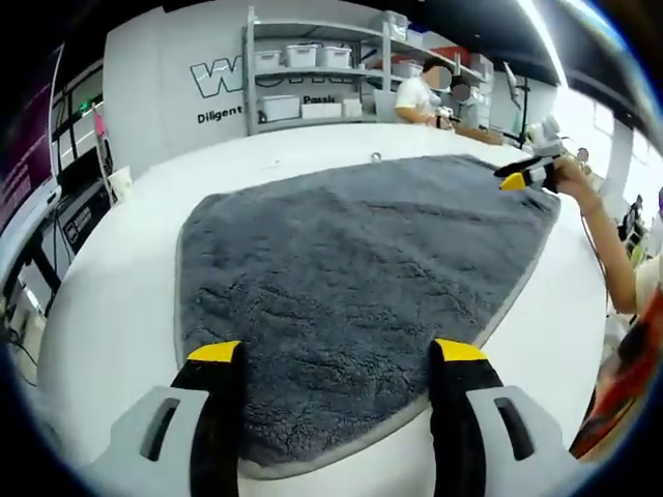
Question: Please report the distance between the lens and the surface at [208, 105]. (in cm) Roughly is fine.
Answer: 177 centimeters.

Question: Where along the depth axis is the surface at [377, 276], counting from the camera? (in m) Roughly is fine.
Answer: 0.16 meters.

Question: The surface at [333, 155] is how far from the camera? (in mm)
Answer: 453 millimeters.

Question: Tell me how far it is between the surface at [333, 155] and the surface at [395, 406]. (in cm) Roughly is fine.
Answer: 46 centimeters.

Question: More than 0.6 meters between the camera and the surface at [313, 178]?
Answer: No.

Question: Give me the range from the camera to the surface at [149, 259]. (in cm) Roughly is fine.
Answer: 18 centimeters.

